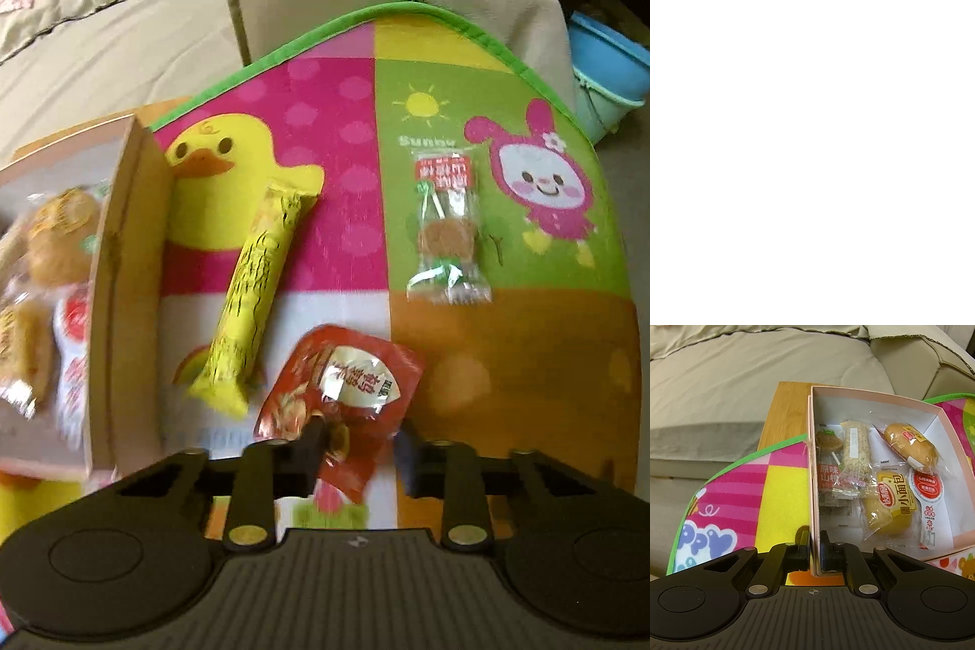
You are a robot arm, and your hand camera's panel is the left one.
Question: What's the camera depth reading for the box located at column 123, row 280?
Answer: 16.7 centimeters

Question: Which is closer to where the photo was taken from, the spot at column 500, row 178 or the spot at column 506, row 379?
Answer: The spot at column 506, row 379

Question: Estimate depth: the yellow cheese stick located at column 253, row 295.
Answer: 18.5 centimeters

Question: Find the distance between the spot at column 213, row 381 and the camera.
Answer: 17.9 centimeters

